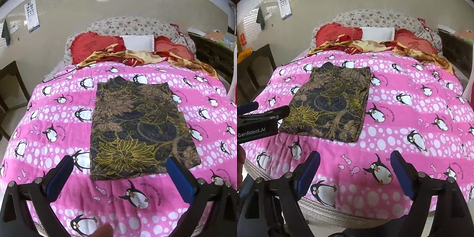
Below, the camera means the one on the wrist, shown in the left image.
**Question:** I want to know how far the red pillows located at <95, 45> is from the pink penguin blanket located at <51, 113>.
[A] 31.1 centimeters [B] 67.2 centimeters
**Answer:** [B] 67.2 centimeters

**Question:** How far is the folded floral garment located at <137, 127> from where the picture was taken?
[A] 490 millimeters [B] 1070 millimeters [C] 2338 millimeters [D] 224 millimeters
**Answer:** [D] 224 millimeters

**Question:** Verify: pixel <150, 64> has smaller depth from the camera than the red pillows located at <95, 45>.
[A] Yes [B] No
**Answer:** [A] Yes

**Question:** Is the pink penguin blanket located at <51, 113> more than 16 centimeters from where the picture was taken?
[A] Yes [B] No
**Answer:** [A] Yes

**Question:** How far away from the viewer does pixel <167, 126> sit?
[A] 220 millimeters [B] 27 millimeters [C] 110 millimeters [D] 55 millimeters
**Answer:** [A] 220 millimeters

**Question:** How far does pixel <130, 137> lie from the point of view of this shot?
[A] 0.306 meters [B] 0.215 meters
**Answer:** [B] 0.215 meters

